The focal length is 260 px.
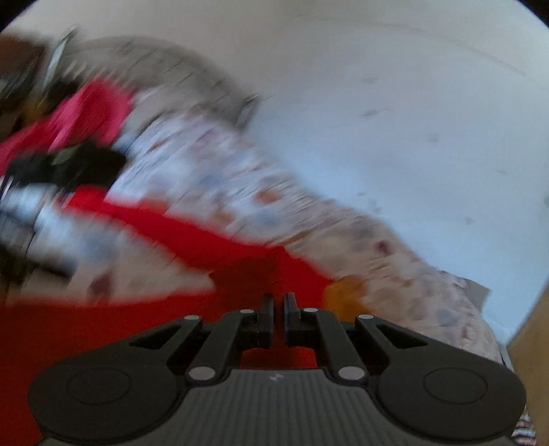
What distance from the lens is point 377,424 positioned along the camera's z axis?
3.7cm

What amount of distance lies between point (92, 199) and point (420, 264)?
2.460ft

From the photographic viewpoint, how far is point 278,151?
168.8 centimetres

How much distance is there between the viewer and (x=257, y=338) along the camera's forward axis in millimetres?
90

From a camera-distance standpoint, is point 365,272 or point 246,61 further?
point 246,61

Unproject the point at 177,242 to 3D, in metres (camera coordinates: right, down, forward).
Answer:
(-0.156, 0.006, 0.377)

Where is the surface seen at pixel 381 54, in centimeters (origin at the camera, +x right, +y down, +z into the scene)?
(66.0, -116.9, 120.0)

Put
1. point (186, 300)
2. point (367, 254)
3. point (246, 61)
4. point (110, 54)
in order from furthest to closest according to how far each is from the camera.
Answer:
point (246, 61)
point (110, 54)
point (367, 254)
point (186, 300)

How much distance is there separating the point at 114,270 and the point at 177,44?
5.130 ft

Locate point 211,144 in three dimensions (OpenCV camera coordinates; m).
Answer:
(-0.205, -0.290, 0.730)

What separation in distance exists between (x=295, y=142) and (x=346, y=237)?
122.7cm

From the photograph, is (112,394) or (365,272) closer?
(112,394)

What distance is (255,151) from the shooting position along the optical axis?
793 mm

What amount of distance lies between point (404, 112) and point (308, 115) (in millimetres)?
629

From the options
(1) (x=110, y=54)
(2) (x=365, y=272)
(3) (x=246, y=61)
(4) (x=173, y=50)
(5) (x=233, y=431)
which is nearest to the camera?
(5) (x=233, y=431)

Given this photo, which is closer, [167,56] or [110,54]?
[110,54]

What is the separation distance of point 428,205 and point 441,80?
75.9cm

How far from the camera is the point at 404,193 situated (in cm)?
121.2

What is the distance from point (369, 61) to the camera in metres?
1.255

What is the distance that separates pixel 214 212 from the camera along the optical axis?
52.7 centimetres

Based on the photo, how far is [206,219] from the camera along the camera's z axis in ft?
1.631

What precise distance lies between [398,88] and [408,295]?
1.304m

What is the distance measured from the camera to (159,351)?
0.208 ft
